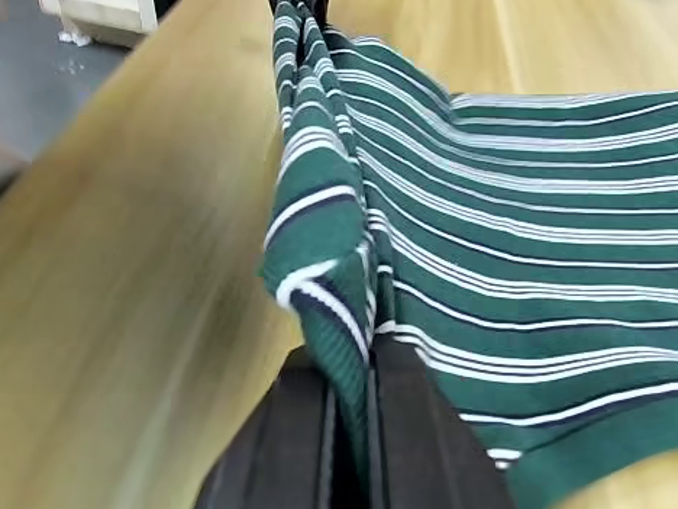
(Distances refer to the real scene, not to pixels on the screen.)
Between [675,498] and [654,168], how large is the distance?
16.7 cm

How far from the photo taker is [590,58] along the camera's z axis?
0.35 m

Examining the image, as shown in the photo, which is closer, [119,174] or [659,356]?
[659,356]

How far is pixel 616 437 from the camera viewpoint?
0.413ft

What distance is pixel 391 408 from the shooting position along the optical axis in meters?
0.07

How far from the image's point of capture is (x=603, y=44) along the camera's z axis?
1.235 feet

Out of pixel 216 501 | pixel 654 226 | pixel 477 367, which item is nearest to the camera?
pixel 216 501

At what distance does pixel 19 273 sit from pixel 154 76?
145mm

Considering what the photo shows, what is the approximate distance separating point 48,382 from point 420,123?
0.20 metres

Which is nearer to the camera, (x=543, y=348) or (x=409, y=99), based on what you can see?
(x=543, y=348)

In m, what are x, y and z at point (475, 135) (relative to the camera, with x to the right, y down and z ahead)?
(0.071, -0.061, 0.234)

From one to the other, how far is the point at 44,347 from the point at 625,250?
0.732 ft

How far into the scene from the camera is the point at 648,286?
17.0cm

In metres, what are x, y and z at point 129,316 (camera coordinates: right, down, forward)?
(-0.074, 0.022, 0.157)

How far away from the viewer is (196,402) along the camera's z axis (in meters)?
0.14

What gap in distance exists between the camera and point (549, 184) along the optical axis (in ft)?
0.69

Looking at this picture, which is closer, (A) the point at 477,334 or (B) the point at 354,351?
(B) the point at 354,351

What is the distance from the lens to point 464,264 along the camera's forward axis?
6.61 inches

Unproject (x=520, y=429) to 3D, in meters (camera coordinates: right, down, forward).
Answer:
(0.055, 0.053, 0.126)

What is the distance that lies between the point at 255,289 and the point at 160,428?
6.0 centimetres

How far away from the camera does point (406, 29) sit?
0.34 metres

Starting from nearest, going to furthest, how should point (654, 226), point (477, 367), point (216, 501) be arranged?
point (216, 501) < point (477, 367) < point (654, 226)

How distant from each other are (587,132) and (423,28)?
163mm
